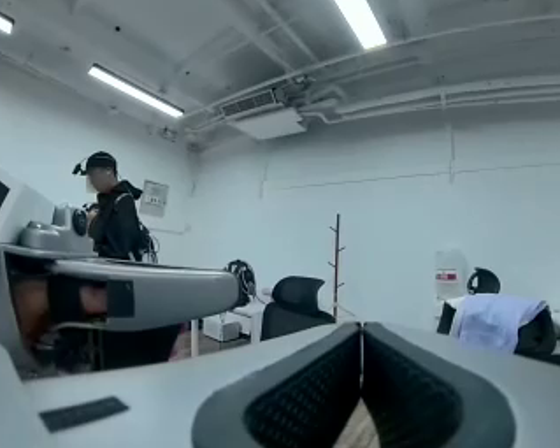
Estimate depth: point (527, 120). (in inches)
About 65.3 in from the camera.
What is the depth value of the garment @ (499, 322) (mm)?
Roughly 417 mm.
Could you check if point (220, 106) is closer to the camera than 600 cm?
yep
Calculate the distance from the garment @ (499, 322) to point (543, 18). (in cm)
Estimated: 209.4 cm.
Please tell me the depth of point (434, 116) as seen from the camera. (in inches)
Estimated at 90.3 in.
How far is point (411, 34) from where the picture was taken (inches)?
Roughly 80.2 in from the viewpoint.
